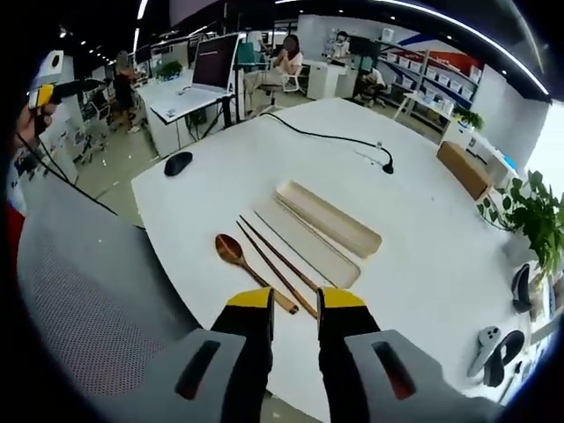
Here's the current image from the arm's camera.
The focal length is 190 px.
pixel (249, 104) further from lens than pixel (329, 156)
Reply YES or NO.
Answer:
YES
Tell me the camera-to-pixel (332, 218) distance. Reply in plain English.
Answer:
Its depth is about 37.1 cm.
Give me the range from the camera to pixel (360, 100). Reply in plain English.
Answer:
379.5 cm or so.
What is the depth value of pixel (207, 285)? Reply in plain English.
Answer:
About 26.2 cm from the camera.
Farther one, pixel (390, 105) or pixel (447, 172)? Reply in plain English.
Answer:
Pixel (390, 105) is further away.
